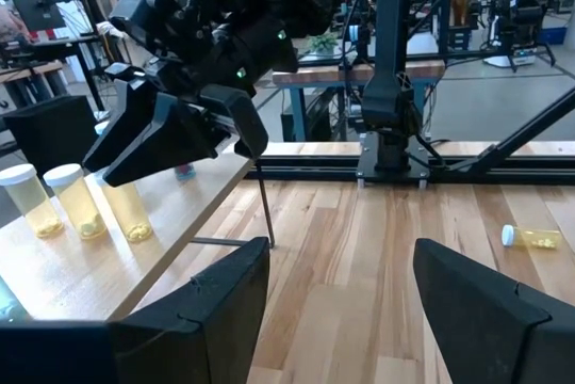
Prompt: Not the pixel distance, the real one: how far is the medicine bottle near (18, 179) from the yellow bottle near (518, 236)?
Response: About 21.2 in, straight-line.

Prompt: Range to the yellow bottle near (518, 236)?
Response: Depth: 17.5 in.

